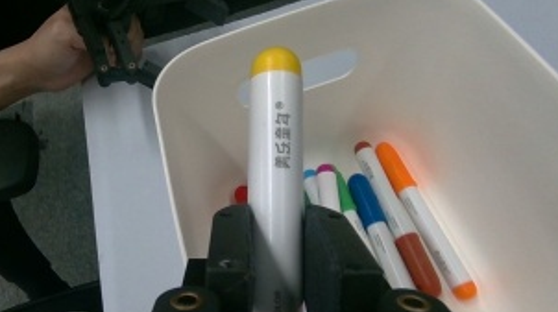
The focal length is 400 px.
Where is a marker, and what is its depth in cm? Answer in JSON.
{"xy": [460, 283], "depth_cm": 26.8}
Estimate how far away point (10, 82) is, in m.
0.379
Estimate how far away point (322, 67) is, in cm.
39.3
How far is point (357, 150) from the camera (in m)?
0.328
